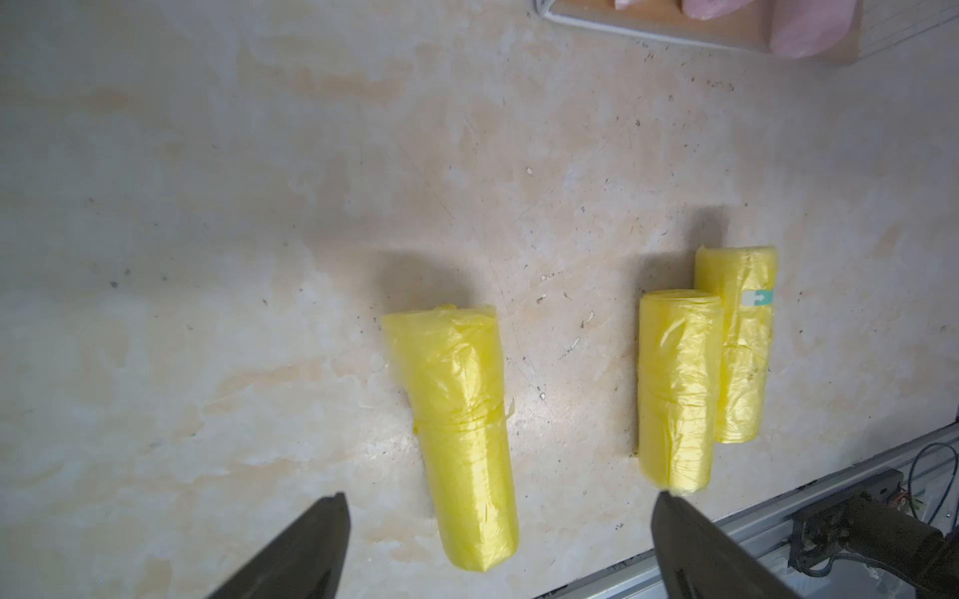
Q: tcp to the labelled yellow roll @ (681, 317) along the approach axis, how far
Answer in m. Format: JSON
A: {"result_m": 0.13}
Q: What is the lateral distance, with direction, from the gripper tips to the labelled yellow roll @ (681, 317) in m? Format: JSON Positive means right.
A: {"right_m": 0.12}
